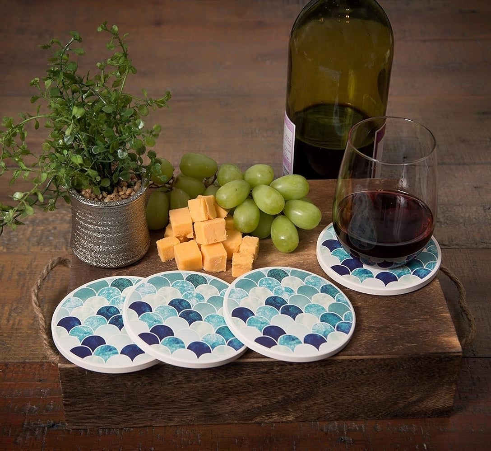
Q1. If you stretched a string from the stemless wine glass at pixel 386,191 straight to the bunch of green grapes at pixel 239,197, how long would it be in millimeters? Tell me briefly.
A1. 125 mm

Q2. If you stretched a string from the silver textured planter at pixel 109,230 straight to the pile of cheese cubes at pixel 206,239, how long would it be in millimeters? Tell me briefly.
A2. 80 mm

Q3. If you stretched a string from the round ceramic coaster at pixel 289,313 straight to the wooden serving tray at pixel 279,390, how long would it be in millimeters? Tell me briefly.
A3. 59 mm

Q4. How long is the stemless wine glass at pixel 386,191 in reality in millimeters? Tell me briefly.
A4. Looks like 118 mm.

